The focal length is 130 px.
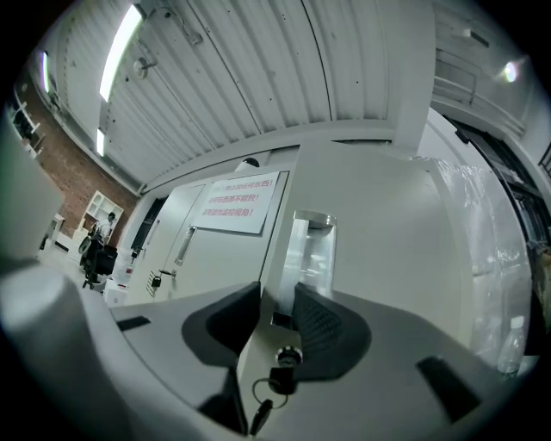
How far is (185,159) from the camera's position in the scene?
1.826 m

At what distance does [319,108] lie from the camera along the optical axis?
0.913 metres

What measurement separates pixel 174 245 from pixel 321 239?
377 mm

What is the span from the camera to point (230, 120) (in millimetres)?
1160

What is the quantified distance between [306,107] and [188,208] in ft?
4.065

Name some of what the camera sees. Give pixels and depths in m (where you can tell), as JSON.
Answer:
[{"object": "handle", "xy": [309, 251], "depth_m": 0.116}, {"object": "hanging key", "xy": [262, 416]}]

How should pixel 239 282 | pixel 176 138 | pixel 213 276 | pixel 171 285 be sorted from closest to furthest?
pixel 239 282 → pixel 213 276 → pixel 171 285 → pixel 176 138

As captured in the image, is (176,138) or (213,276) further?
(176,138)

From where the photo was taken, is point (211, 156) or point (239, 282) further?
point (211, 156)

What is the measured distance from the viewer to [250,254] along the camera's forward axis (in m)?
0.207

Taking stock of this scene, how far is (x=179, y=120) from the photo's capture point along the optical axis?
1.161 m

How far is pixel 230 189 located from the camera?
12.55 inches

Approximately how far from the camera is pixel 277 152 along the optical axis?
1201 mm

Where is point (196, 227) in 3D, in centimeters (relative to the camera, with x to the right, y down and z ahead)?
(-20.3, 1.7, 29.4)

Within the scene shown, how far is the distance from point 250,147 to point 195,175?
1.121 meters

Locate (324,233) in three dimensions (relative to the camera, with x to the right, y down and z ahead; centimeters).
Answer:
(4.3, 1.2, 11.9)

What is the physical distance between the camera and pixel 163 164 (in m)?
1.992

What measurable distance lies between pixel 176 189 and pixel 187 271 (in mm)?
454
